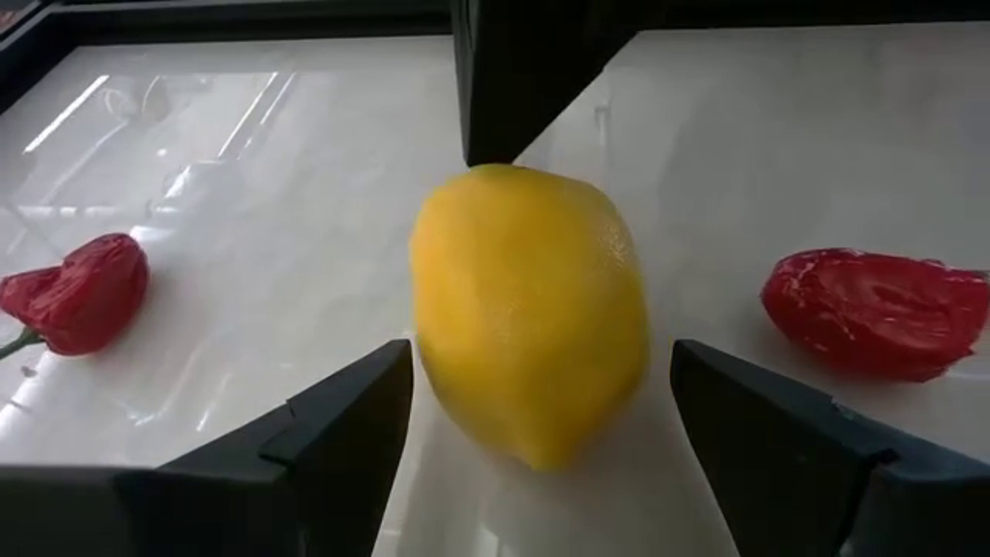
Right now, the yellow lemon located at (526, 310) is 2.6 cm from the gripper tips.
